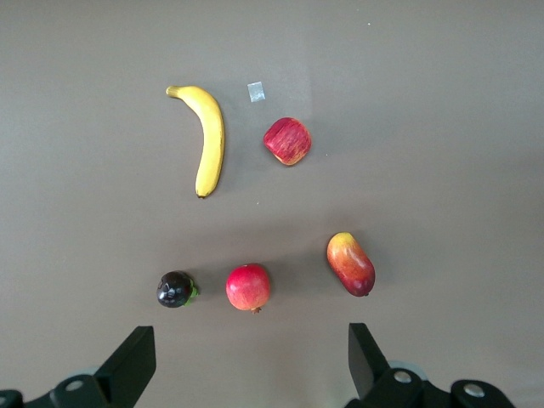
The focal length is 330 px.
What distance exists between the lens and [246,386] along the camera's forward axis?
2.161ft

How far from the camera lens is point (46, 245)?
0.601 m

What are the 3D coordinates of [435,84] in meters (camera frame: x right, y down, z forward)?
(0.275, -0.210, 0.558)

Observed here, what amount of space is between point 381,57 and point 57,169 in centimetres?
59.3

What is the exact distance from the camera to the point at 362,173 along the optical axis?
58.4cm

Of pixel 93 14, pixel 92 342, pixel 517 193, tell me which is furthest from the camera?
pixel 92 342

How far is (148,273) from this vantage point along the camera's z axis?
61.3 centimetres

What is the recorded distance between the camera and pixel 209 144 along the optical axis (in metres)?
0.543

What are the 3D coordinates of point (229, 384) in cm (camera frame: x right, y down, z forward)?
(-9.2, 35.6, 65.8)

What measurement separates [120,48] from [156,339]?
1.743 feet

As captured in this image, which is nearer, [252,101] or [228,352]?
[252,101]

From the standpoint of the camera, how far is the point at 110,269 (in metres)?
0.611

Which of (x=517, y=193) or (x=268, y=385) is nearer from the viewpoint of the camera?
(x=517, y=193)

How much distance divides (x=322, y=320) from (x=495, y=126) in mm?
469

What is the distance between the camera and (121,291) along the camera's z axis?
619mm

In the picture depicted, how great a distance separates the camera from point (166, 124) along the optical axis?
1.856 ft

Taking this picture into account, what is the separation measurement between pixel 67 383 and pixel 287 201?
0.497 metres

